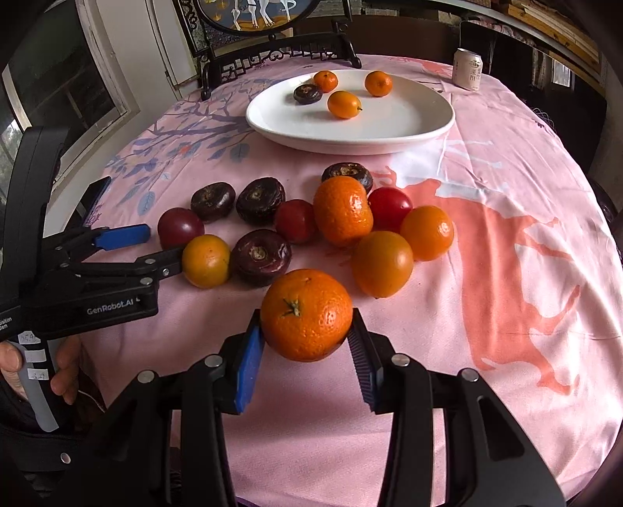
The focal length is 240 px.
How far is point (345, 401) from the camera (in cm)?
10.8
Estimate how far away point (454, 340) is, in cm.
11.7
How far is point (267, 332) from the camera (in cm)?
10.0
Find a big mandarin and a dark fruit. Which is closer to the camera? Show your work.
Big mandarin: pixel (306, 312), depth ≈ 9.6 cm
Dark fruit: pixel (260, 256), depth ≈ 14.9 cm
Comparison: 9.6 < 14.9
Answer: big mandarin
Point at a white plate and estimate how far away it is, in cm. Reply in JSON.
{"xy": [414, 113], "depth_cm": 25.1}
